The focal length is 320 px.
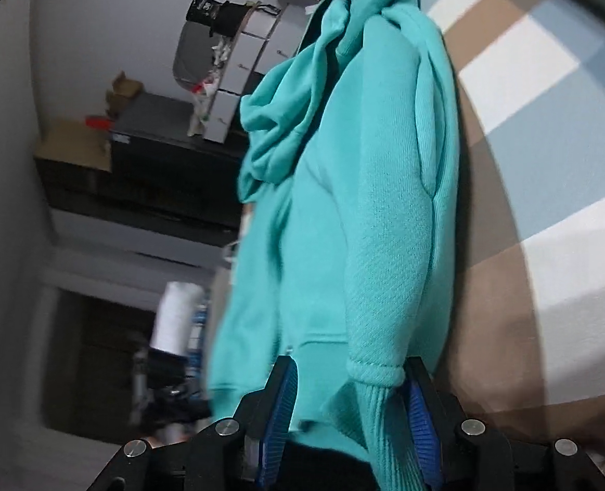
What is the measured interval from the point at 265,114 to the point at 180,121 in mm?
1946

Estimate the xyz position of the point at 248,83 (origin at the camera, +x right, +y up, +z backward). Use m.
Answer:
(-0.317, 0.894, -1.609)

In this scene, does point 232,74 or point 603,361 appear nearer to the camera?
point 603,361

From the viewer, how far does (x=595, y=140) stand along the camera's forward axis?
0.249ft

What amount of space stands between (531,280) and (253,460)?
107 mm

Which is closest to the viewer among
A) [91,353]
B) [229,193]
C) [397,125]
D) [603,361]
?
[603,361]

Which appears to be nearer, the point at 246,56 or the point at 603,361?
the point at 603,361

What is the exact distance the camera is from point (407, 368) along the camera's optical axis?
3.90 inches

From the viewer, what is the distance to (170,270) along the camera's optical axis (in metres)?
3.22

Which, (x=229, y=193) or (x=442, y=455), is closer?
(x=442, y=455)

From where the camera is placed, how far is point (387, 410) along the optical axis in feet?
0.30

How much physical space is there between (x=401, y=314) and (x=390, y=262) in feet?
0.06

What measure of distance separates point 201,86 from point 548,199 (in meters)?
2.04

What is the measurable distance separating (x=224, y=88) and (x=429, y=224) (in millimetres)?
1803

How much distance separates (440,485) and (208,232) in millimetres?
2972

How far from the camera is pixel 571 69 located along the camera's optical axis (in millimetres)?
86

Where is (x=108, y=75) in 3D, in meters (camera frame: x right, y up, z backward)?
(-1.473, 1.290, -1.836)

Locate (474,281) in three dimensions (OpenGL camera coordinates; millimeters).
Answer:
(71, -14, -120)

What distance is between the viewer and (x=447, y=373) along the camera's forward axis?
11.9 centimetres

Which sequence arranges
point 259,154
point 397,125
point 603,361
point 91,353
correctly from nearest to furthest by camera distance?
point 603,361
point 397,125
point 259,154
point 91,353

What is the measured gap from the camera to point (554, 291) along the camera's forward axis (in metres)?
0.08

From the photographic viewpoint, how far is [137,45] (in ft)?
5.49

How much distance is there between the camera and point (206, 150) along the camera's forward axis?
77.66 inches
